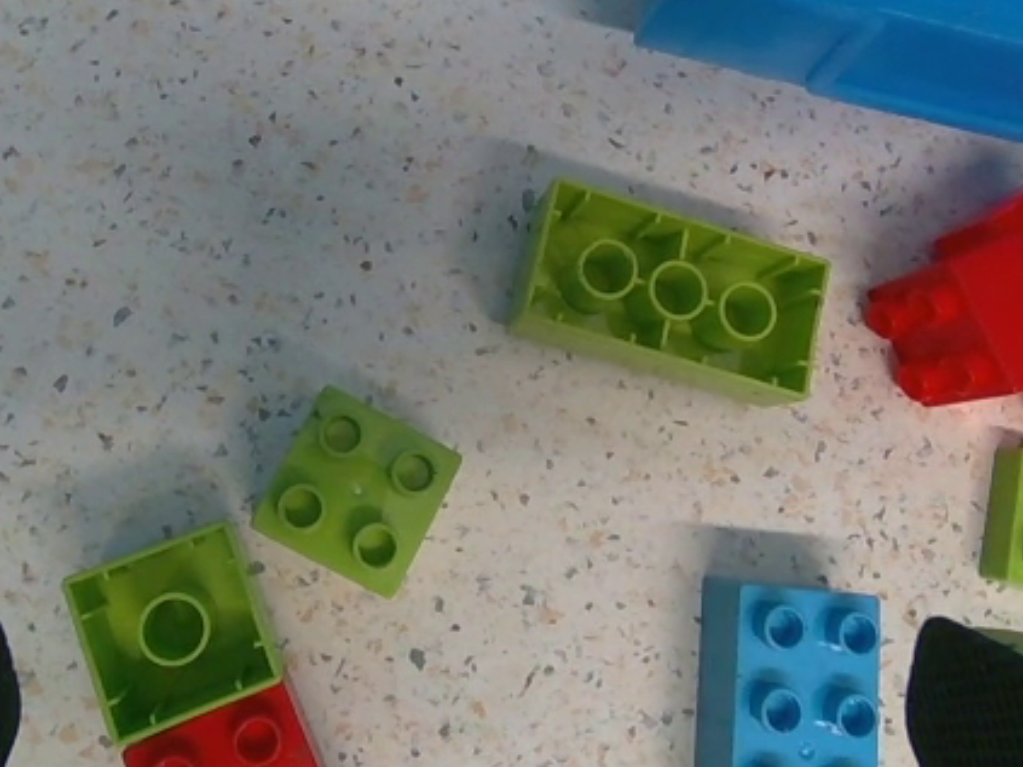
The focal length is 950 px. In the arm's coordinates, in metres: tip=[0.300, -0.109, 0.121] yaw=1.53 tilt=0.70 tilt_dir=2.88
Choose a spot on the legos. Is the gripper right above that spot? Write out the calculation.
Legos: at (673, 289)
Spot straight below the gripper: (380, 600)
Offset right in the image ≈ 0.063 m
Offset up in the image ≈ 0.066 m
Image right, in the arm's axes = (cos(yaw), sin(yaw)) = (cos(1.53), sin(1.53)) = (0.041, 0.999)
Image up, in the arm's axes = (-sin(yaw), cos(yaw)) = (-0.999, 0.041)
Move = offset right · image right + offset up · image up = 0.063 · (0.041, 0.999) + 0.066 · (-0.999, 0.041) = (-0.063, 0.066) m
Goal = tip + move = (0.300, -0.109) + (-0.063, 0.066) = (0.237, -0.043) m
Distance to move = √((-0.063)² + 0.066²) = 0.091 m
Lined up (within 0.02 m)? 0.091 ≥ 0.02, so no
